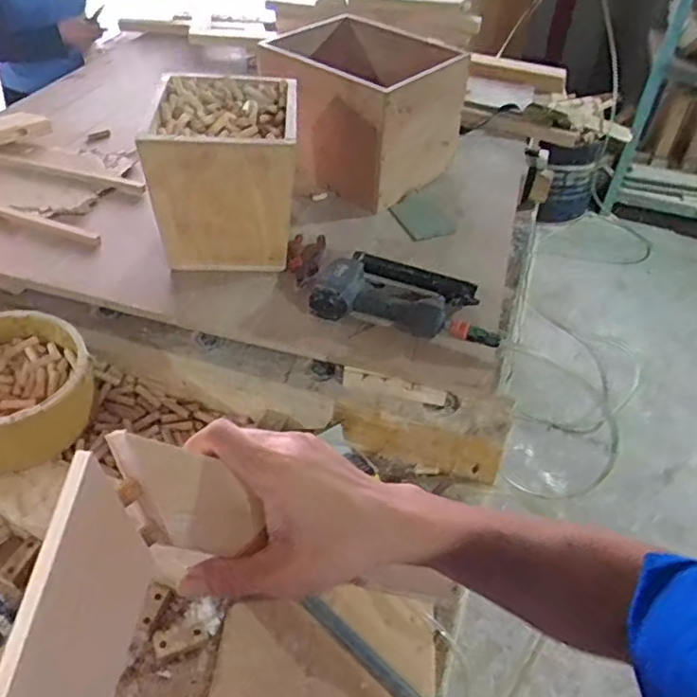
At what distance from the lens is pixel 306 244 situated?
3.485 feet

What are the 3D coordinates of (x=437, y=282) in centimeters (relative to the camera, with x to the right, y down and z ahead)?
(13.9, -10.3, 94.5)

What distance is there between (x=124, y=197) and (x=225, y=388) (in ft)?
1.599

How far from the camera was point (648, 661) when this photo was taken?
0.357m

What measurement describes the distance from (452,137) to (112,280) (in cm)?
75.6

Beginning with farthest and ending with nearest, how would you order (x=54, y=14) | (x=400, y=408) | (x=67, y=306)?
(x=54, y=14) → (x=67, y=306) → (x=400, y=408)

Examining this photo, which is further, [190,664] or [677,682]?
[190,664]

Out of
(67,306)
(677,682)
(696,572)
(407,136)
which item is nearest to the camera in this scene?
(677,682)

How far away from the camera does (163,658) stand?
726 millimetres

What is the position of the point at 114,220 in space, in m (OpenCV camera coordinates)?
(-0.422, -0.231, 1.085)

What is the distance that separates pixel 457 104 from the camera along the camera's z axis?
1.291 m

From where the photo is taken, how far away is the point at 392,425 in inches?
36.12

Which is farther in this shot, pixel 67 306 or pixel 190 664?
pixel 67 306

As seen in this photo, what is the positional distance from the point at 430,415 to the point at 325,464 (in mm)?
551

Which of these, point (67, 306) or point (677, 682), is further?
point (67, 306)

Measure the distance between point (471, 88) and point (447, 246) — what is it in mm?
773

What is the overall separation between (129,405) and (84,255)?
0.300 metres

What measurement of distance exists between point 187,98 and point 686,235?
2.218 meters

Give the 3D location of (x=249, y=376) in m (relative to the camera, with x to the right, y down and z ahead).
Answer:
(-0.156, 0.044, 0.953)

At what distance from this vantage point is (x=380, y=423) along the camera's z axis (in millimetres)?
922

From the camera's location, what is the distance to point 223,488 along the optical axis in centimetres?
37.4

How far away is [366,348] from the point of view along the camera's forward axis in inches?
35.25

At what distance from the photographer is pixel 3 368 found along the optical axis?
2.984ft
